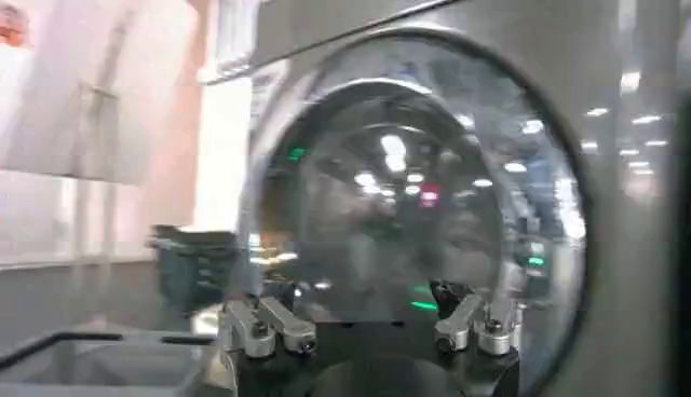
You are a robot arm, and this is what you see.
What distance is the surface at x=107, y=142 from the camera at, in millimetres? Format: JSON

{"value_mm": 1516}

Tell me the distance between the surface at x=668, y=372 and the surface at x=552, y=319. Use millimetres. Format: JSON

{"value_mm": 117}

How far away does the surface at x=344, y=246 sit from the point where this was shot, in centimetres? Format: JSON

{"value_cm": 61.4}

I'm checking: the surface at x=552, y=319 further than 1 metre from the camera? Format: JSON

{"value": false}

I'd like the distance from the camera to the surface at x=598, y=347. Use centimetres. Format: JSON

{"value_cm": 38.8}

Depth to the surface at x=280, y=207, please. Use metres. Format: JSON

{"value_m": 0.653}

